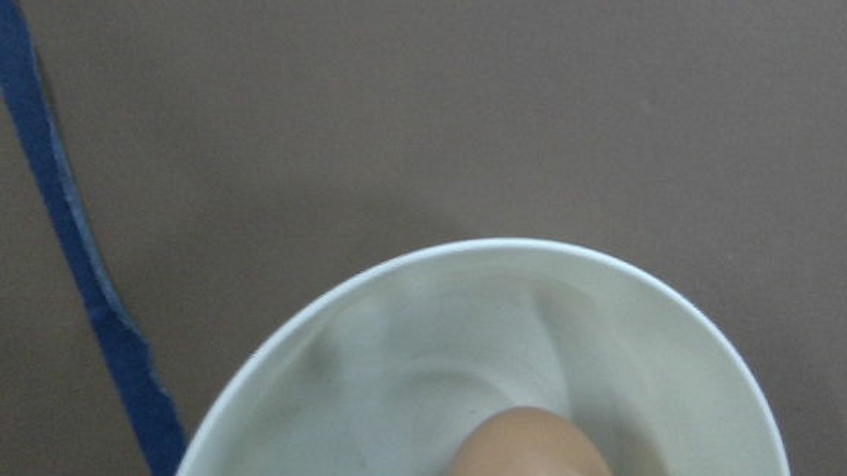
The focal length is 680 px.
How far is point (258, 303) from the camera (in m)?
0.16
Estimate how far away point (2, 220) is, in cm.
15.2
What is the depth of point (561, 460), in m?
0.15
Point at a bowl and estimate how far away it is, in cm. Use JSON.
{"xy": [349, 412], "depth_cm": 16.2}
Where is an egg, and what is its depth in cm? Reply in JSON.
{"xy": [525, 462], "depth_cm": 15.4}
